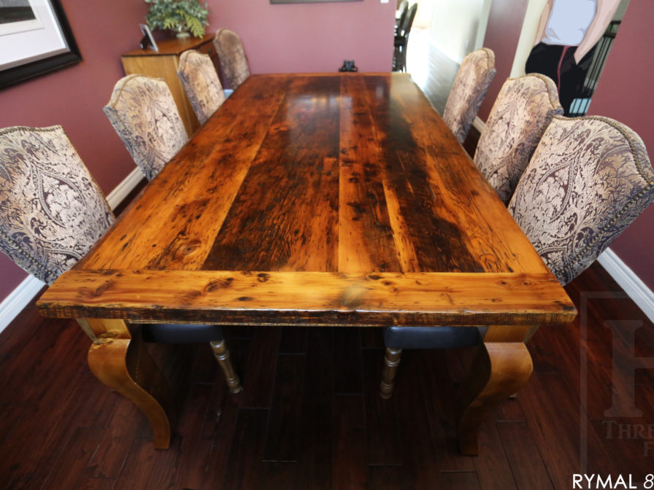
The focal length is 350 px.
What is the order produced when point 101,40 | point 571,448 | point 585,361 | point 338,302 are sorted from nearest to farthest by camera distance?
point 338,302 < point 571,448 < point 585,361 < point 101,40

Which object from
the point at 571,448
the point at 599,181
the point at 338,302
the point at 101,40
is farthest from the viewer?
the point at 101,40

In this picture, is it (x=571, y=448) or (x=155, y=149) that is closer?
(x=571, y=448)

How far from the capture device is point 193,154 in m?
1.35

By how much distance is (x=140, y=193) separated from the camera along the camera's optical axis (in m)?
1.13

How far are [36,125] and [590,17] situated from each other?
3.79 m

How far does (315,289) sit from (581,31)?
329cm

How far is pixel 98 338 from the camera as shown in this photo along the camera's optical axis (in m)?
0.90

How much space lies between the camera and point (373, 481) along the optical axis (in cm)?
111

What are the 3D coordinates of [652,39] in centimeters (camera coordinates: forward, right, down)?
(151, 140, -89)

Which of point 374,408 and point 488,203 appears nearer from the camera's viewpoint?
point 488,203

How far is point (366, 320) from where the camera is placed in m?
0.73

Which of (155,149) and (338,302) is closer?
(338,302)

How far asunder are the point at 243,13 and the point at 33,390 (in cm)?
353

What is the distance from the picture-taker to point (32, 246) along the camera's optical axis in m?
0.96

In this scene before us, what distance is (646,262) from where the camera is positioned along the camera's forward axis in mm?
1649

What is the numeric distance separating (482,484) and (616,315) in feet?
3.61

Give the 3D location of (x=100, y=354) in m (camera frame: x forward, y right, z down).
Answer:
(0.89, -0.57, 0.27)

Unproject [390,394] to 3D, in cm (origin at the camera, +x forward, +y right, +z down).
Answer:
(131, 24, 55)

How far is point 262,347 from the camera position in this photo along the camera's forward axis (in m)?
1.52

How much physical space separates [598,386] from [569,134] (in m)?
0.98

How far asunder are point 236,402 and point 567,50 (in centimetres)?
344

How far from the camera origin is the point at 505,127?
1.43m
